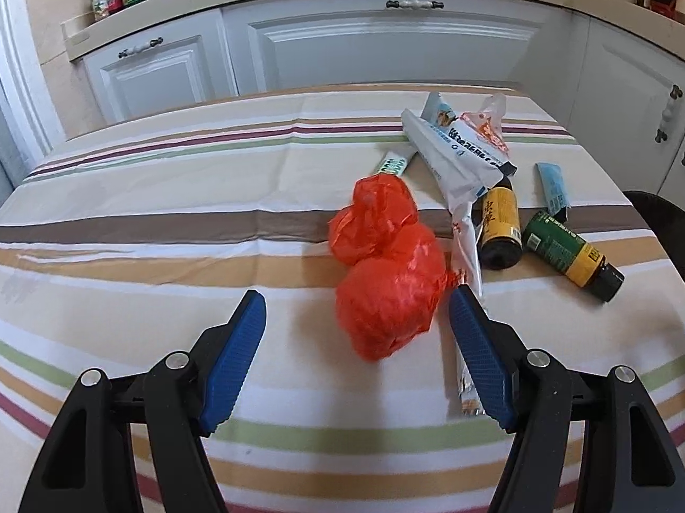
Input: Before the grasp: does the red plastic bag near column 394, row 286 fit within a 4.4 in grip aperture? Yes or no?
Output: Yes.
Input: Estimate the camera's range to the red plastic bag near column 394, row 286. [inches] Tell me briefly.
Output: Approximately 4.9 in.
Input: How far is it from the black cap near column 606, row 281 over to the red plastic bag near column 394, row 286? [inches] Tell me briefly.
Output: Close to 5.0 in.
